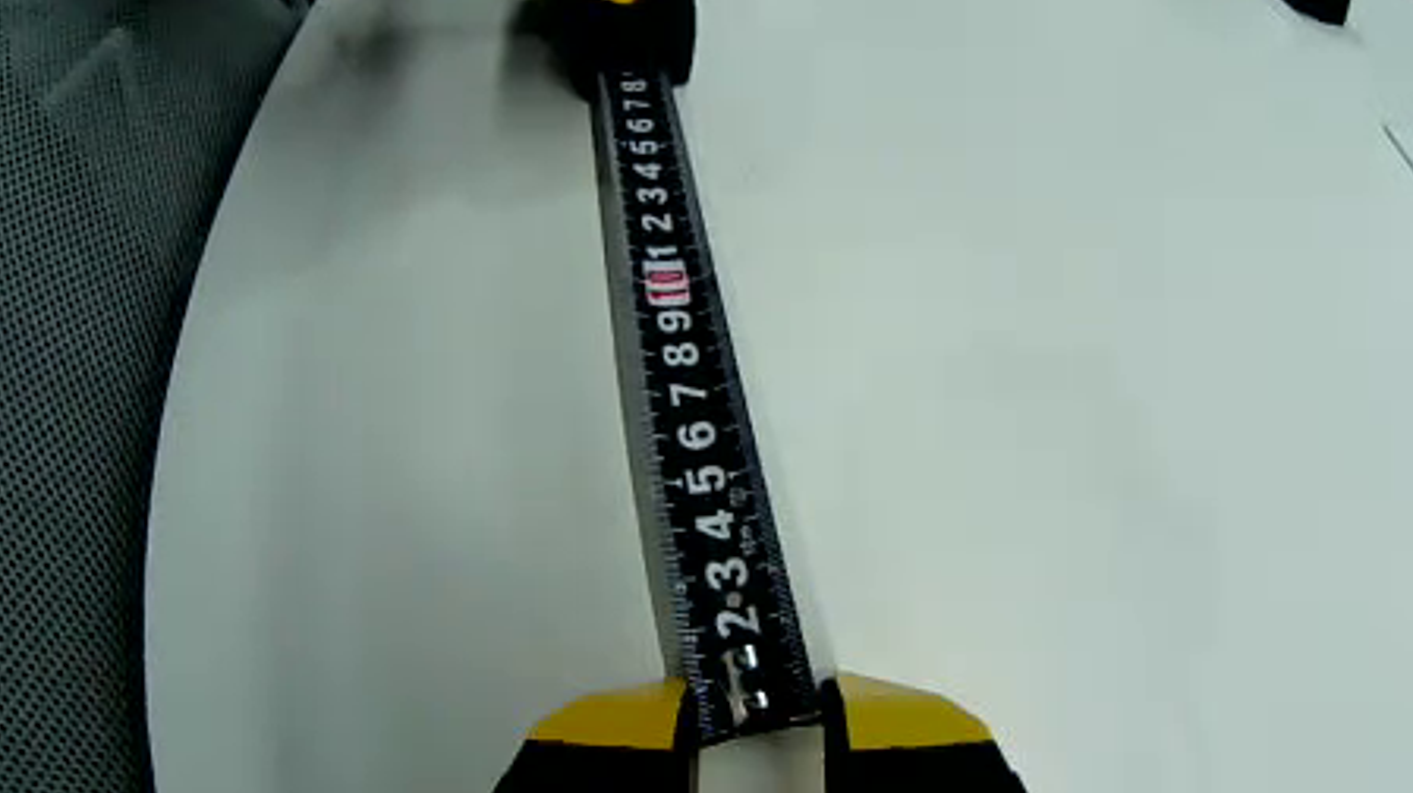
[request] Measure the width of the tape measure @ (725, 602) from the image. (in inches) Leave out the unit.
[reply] 1.0
